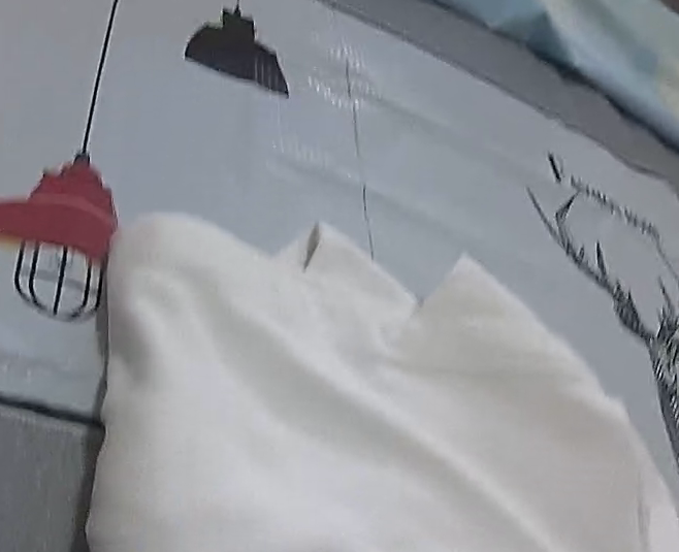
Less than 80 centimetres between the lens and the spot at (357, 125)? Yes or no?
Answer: yes
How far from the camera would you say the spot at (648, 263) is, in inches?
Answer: 20.4
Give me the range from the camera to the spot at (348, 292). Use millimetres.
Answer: 278
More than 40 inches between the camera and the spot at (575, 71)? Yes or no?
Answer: no
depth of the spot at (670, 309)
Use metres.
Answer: 0.500
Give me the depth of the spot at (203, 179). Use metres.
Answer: 0.313
